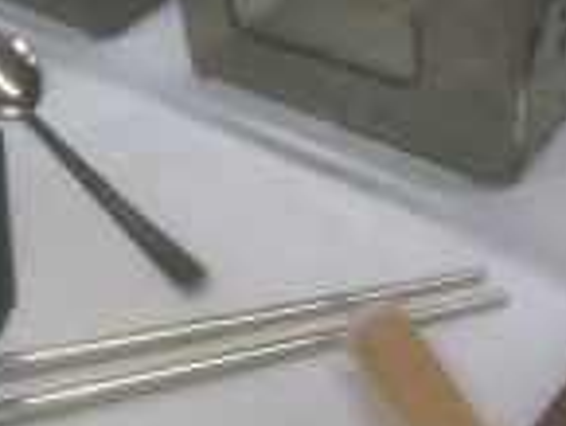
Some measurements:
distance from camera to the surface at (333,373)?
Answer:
Approximately 9.7 inches
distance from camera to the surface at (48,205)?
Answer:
Approximately 12.1 inches
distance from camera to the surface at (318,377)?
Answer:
Approximately 9.6 inches
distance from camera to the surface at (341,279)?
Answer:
Approximately 10.6 inches
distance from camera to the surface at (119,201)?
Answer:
Approximately 12.0 inches
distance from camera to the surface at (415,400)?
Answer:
Approximately 8.5 inches
